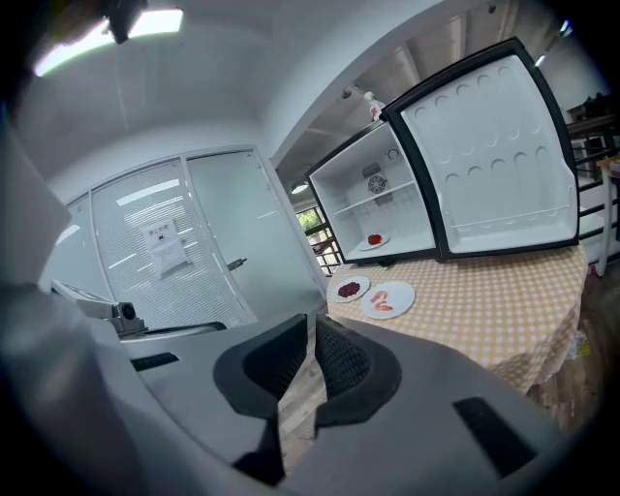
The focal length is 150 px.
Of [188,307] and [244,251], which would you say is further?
[244,251]

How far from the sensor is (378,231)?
0.72 metres

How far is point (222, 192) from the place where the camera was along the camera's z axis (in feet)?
4.92

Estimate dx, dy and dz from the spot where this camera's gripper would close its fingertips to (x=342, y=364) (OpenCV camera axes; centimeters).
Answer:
(2.4, 1.3, -4.1)

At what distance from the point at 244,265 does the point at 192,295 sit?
619mm

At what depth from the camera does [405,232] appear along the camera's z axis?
0.59 metres

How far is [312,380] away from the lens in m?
0.89

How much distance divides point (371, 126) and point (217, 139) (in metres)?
2.06

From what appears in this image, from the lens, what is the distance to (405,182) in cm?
53.8

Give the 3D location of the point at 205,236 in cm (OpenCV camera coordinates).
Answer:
(-106.9, -7.2, 128.8)

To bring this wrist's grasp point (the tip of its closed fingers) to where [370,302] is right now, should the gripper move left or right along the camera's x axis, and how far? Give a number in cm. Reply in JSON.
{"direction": "right", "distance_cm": 18.0}

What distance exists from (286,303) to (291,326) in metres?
1.85

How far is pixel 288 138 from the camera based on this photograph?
64.92 inches

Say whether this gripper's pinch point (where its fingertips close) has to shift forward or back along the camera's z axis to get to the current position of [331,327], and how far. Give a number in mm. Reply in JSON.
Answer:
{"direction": "back", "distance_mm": 26}

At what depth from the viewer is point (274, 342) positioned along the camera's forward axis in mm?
67

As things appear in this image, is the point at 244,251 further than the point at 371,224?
Yes

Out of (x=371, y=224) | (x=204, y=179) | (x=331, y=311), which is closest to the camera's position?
(x=331, y=311)

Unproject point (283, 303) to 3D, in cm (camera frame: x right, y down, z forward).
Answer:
(-35.8, 74.9, 173.9)

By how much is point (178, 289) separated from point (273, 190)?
1609 millimetres

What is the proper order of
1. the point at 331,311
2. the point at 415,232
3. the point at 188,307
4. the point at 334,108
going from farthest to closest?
the point at 334,108
the point at 188,307
the point at 415,232
the point at 331,311

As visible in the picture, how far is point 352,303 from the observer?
0.44 metres

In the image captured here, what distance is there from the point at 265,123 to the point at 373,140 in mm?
2179

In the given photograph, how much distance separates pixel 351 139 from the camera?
0.43 meters

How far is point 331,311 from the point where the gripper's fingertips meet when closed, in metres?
0.40

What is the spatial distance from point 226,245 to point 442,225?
170.2cm

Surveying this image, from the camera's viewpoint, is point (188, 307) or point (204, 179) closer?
point (188, 307)

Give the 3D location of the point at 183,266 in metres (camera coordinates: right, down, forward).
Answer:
(-1.199, 0.214, 1.103)
